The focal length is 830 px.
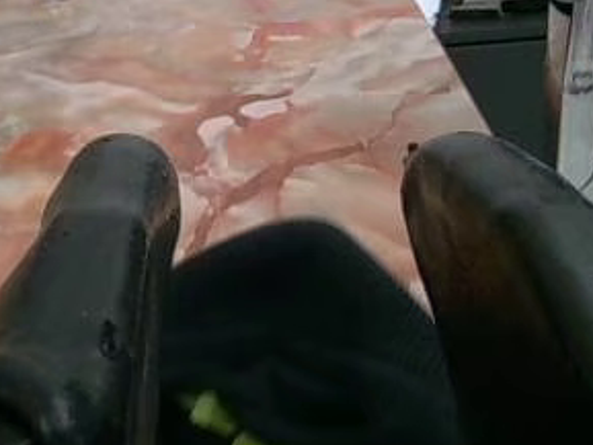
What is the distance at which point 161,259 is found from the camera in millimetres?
82

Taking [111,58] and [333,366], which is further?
[111,58]

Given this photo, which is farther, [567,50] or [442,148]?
[567,50]

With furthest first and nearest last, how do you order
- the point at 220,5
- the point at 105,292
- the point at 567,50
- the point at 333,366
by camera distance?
the point at 220,5 → the point at 567,50 → the point at 333,366 → the point at 105,292

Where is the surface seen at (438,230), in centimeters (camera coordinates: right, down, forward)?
(1.5, 0.1, 9.7)

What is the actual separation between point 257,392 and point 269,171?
0.246m

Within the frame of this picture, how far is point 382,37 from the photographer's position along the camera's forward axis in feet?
1.909

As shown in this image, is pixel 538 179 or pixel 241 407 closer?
pixel 538 179

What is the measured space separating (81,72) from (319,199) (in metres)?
0.243

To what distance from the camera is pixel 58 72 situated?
1.845 ft

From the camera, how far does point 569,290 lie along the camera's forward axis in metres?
0.071

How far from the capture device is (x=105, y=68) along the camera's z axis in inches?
22.03

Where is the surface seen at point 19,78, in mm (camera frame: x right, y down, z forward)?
(-195, -100, 556)

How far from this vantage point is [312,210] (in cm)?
39.6

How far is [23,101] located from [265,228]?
1.170ft

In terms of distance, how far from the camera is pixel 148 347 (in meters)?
0.072

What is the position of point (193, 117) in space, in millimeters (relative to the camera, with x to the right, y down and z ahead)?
(-61, -62, 484)

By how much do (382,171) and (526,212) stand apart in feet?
1.130

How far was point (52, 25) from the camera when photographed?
0.653m

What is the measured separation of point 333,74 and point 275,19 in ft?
0.394

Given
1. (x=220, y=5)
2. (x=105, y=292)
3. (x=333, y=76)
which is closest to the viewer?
(x=105, y=292)

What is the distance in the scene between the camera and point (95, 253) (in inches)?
2.76
